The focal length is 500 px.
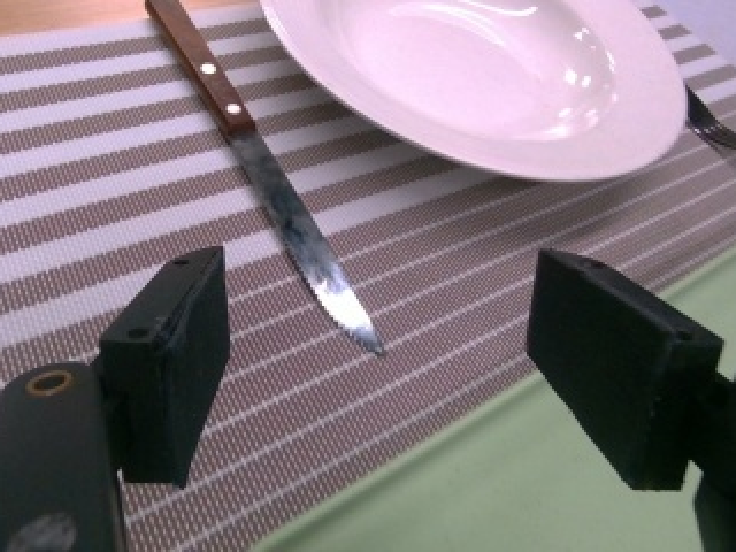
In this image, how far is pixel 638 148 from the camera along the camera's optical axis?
21.9cm

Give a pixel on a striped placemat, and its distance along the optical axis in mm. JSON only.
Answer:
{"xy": [83, 182], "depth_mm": 181}

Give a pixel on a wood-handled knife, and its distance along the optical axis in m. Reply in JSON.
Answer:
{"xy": [272, 182], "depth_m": 0.199}

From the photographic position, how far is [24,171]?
177mm

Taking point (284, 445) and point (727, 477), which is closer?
point (727, 477)

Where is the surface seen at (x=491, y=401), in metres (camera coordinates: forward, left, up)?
(0.173, -0.041, -0.043)

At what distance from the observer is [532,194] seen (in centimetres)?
24.0

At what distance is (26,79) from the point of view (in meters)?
0.200

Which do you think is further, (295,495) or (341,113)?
(341,113)

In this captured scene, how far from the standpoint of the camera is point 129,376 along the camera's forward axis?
0.225 ft

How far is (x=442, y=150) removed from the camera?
18.4cm

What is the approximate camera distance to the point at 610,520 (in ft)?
0.535

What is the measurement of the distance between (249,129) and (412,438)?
139 millimetres

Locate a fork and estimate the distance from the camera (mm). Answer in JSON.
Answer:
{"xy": [725, 132], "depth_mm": 307}

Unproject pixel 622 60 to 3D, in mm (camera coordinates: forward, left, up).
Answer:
(267, -130, 111)

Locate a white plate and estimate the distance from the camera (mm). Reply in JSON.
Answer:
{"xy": [484, 70], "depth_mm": 267}

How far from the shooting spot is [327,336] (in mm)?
174

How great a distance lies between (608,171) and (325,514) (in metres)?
0.164

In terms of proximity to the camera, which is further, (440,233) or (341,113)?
(341,113)

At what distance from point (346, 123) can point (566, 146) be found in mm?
97

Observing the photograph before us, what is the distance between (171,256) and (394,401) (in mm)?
93
